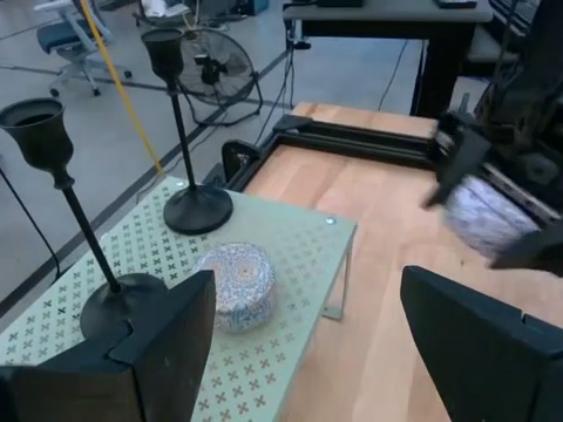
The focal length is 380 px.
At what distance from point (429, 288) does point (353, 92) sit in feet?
9.553

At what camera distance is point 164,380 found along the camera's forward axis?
69 millimetres

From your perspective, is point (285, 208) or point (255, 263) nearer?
point (255, 263)

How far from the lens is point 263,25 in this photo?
13.466 feet

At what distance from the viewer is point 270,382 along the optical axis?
0.244 m

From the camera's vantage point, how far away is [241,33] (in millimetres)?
3929

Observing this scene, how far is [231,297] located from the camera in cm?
25.5

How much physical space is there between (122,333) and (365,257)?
45.6 cm

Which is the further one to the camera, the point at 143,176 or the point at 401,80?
the point at 401,80

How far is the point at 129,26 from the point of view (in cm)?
436.9

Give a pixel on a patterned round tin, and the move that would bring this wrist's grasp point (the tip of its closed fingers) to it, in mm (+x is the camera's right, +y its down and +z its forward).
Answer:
(238,281), offset (-37, 29, 154)

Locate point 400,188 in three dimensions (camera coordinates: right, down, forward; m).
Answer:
(0.188, -0.036, 0.606)

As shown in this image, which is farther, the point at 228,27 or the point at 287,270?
the point at 228,27

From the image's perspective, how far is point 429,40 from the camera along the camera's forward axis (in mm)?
862

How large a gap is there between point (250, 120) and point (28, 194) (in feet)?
4.641

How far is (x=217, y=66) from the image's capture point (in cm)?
238.2

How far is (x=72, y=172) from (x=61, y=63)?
6.323 feet

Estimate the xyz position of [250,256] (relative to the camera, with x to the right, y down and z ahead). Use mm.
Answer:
(-23, 33, 280)
